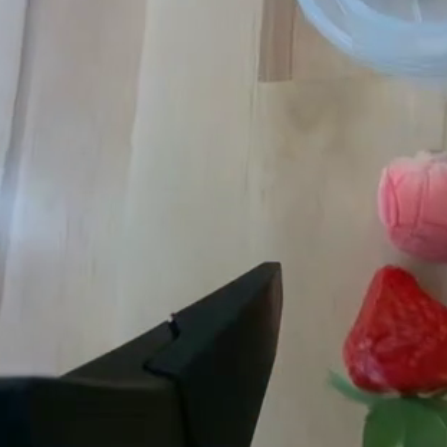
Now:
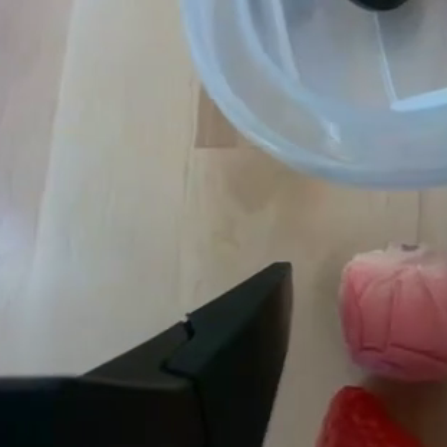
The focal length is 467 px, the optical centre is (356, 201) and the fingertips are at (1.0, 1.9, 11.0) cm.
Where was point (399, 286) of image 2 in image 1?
[428, 177]
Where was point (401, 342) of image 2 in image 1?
[428, 219]
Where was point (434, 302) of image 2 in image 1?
out of view
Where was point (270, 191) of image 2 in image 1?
[322, 118]
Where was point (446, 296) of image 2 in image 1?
out of view
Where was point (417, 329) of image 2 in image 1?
[441, 210]
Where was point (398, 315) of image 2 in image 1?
[426, 199]
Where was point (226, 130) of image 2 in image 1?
[283, 66]
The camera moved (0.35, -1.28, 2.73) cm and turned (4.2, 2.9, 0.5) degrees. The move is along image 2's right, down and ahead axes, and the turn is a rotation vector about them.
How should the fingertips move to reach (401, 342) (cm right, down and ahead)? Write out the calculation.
Same point in image 1: (428, 219)
Lens distortion: small
With the camera's turn undone = (428, 219) rotated by (-4.2, -2.9, -0.5) degrees = (405, 253)
Parallax in y = 253 - 342 = -89 px
Pixels from centre = 253 - 201 = 52 px
Depth = (focal length * move down - pixels from centre * move ahead) / parallax = (467 * (-1.28) - 52 * 2.73) / (-89) = (-597.76 - 141.96) / (-89) = -739.72 / (-89) = 8.3 cm
Right of the camera = (x - centre x) * depth / focal length = (401 - 356) * 8.3 / 467 = 0.8 cm
Down from the camera = (y - centre y) * depth / focal length = (342 - 201) * 8.3 / 467 = 2.5 cm
From the fingertips = (right, down, depth) - fingertips = (0.8, 2.5, 8.3) - (1.0, 1.9, 11.0) = (-0.2, 0.6, -2.7) cm
Between the fingers? maybe
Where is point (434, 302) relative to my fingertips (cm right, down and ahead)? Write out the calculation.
Same point in image 1: out of view, so can't triangulate
Depth: about 9.3 cm
Right of the camera = (x - centre x) * depth / focal length = (434 - 356) * 9.3 / 467 = 1.6 cm
Down from the camera = (y - centre y) * depth / focal length = (302 - 201) * 9.3 / 467 = 2.0 cm
From the fingertips = (right, down, depth) - fingertips = (1.6, 2.0, 9.3) - (1.0, 1.9, 11.0) = (0.6, 0.1, -1.7) cm
Between the fingers? yes
